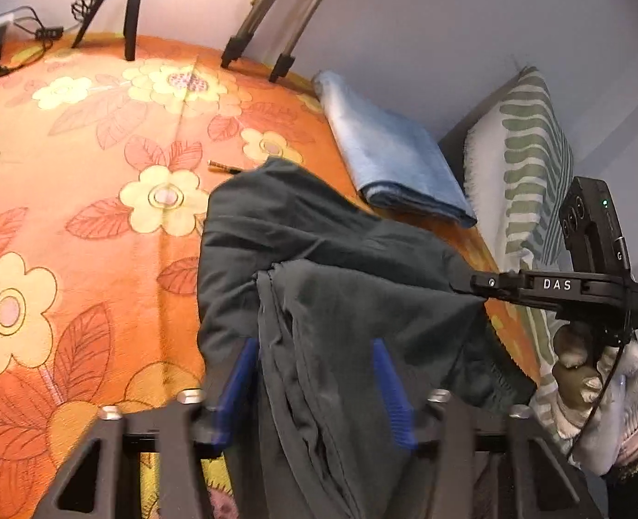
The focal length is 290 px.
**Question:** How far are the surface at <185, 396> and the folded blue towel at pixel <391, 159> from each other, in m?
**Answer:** roughly 0.36 m

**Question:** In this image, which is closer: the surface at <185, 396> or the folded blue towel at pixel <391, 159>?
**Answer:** the surface at <185, 396>

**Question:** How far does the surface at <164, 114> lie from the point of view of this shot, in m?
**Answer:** roughly 0.22 m

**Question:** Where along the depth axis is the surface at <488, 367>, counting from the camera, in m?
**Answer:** roughly 0.20 m

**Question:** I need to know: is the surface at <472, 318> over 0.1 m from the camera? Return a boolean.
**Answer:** true

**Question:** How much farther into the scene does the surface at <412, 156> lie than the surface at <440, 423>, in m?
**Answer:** roughly 0.35 m

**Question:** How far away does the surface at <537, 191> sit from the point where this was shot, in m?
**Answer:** roughly 0.51 m

